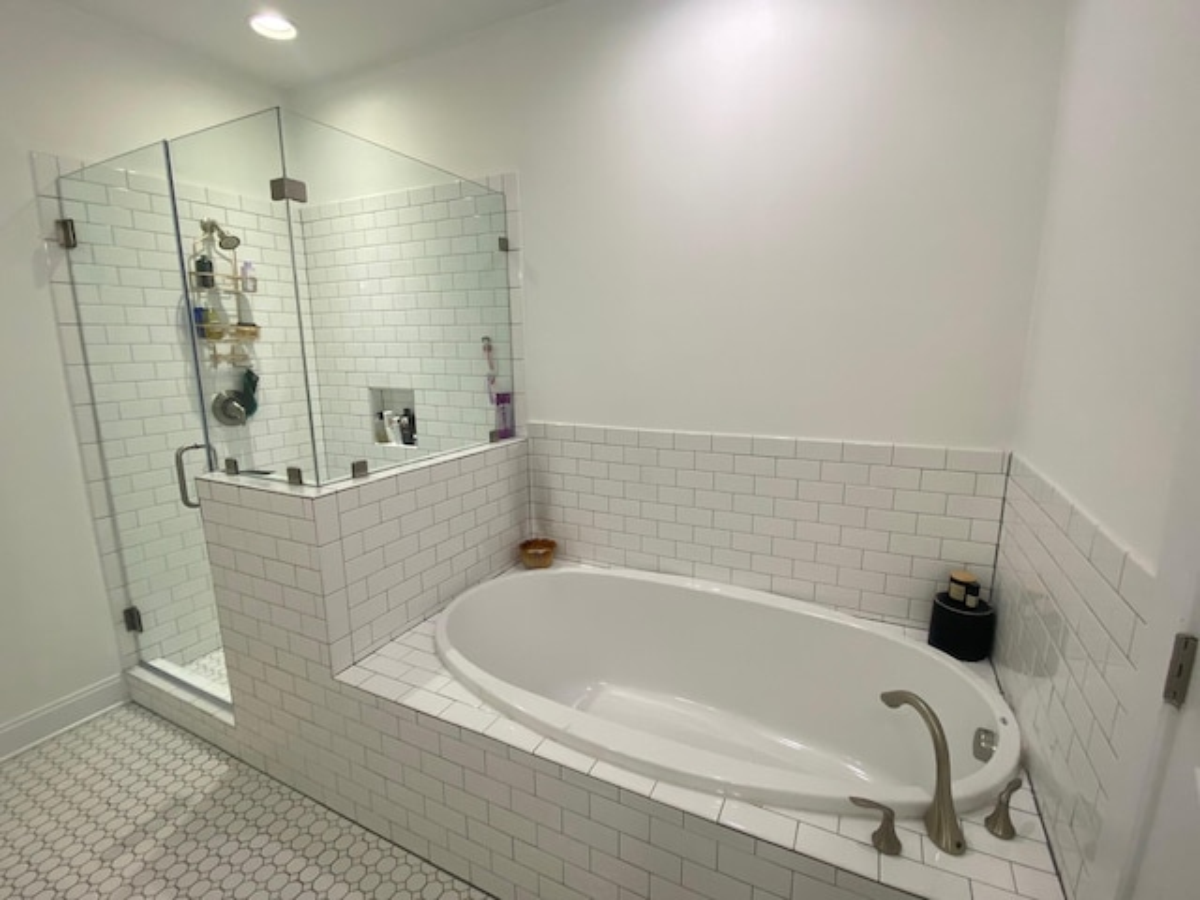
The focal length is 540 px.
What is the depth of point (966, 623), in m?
1.657
